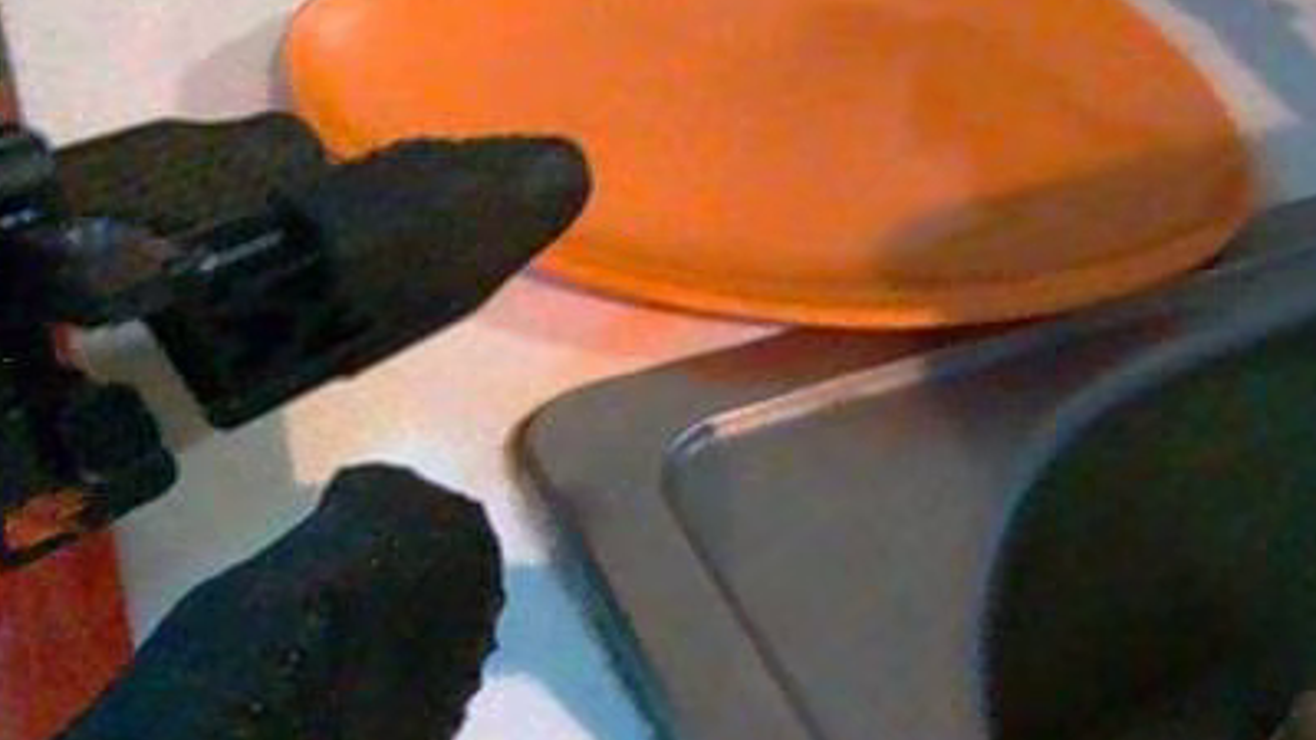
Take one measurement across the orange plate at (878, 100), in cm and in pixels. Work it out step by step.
True span ~ 22.7 cm
Opposite edges: (297, 100), (1215, 100)
Apparent span = 1215 - 297 = 918 px
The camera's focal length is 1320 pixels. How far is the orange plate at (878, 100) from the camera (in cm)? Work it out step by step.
Distance from the camera = focal length * true span / apparent span = 1320 * 22.7 / 918 = 32.6 cm
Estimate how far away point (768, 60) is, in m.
0.354
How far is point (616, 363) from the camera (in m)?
0.263
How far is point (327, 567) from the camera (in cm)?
8.2
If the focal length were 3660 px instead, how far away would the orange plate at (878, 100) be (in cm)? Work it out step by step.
Distance from the camera = focal length * true span / apparent span = 3660 * 22.7 / 918 = 90.5 cm
